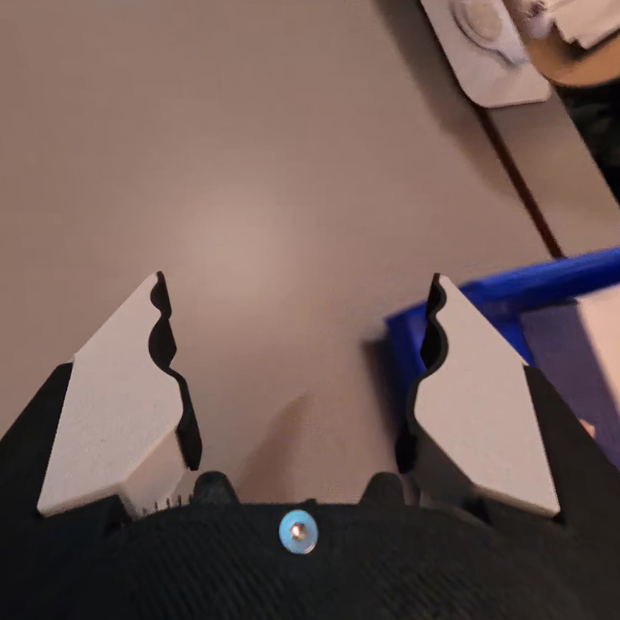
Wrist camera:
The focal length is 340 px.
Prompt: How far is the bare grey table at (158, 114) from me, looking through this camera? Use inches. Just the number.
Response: 9.5

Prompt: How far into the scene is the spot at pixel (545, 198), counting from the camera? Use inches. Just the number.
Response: 15.7

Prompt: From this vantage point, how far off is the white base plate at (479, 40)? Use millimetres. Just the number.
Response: 400

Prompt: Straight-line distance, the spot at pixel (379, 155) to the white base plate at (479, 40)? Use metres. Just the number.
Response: 0.239

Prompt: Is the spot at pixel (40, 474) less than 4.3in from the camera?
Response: Yes

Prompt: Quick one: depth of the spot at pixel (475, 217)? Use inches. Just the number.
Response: 13.7

